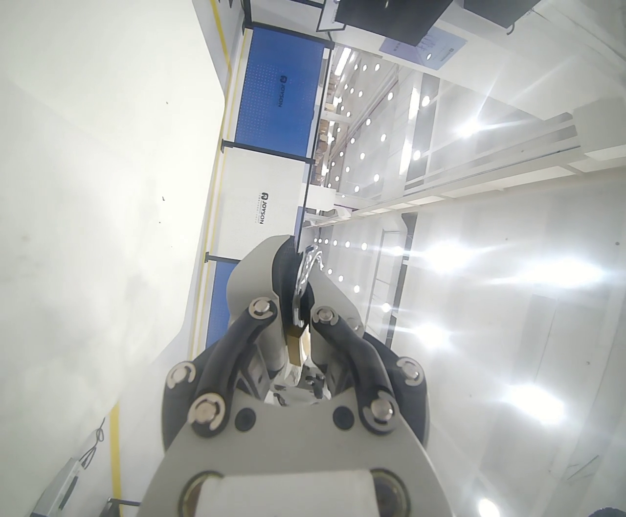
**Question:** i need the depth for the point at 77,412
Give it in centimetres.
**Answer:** 24.4 cm

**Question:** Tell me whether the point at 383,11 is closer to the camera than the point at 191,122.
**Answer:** no

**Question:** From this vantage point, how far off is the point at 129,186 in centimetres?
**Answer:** 27.2 cm

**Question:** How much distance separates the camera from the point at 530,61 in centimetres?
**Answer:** 238.2 cm

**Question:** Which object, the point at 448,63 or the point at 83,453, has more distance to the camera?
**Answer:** the point at 448,63

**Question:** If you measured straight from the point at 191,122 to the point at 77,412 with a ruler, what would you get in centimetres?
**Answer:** 45.4 cm

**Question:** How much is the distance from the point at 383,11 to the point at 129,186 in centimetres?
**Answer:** 263.9 cm

